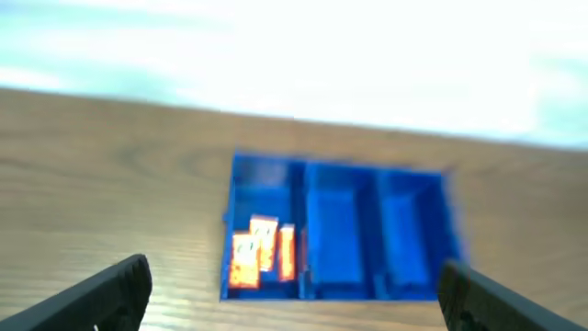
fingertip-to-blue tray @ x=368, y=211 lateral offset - 0.097 meters to the right
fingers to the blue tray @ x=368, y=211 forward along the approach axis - 0.286 meters
